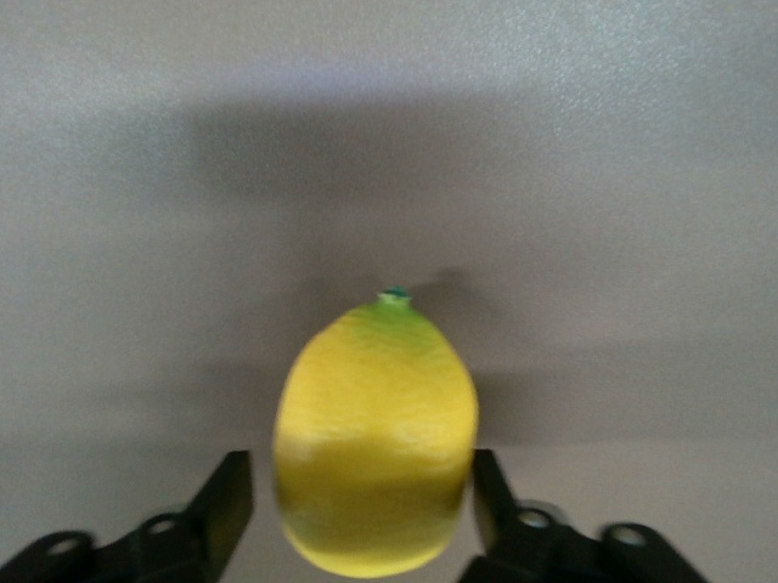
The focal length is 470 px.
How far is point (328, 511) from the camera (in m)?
0.124
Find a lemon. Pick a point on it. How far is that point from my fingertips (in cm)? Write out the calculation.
Where the fingertips would meet: at (361, 464), depth ≈ 16.4 cm
Lemon: at (377, 419), depth ≈ 11.8 cm
Ahead = object depth − fingertip depth = 11.8 − 16.4 = -4.6 cm
Right of the fingertips ≈ 0.7 cm
Down from the fingertips ≈ -2.8 cm
Total distance = √(ahead² + right² + down²) = √((-4.6)² + 0.7² + (-2.8)²) = 5.4 cm
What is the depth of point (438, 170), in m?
0.143
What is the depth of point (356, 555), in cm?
12.7
